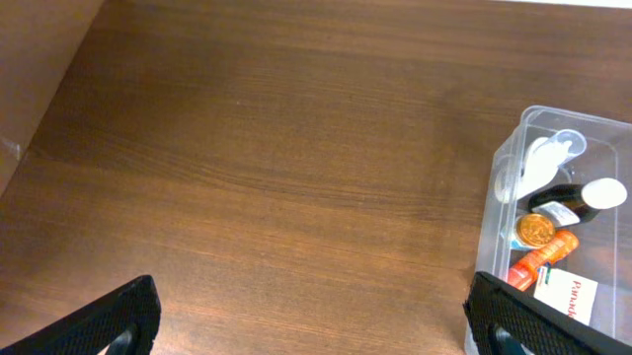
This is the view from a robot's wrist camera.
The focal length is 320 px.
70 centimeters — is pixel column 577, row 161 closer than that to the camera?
yes
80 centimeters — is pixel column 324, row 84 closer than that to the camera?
yes
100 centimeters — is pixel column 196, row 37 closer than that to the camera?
yes
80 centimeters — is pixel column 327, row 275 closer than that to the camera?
yes
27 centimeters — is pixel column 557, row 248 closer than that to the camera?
no
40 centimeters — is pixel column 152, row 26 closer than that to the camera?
no
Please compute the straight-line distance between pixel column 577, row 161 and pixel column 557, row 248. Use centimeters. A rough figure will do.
14
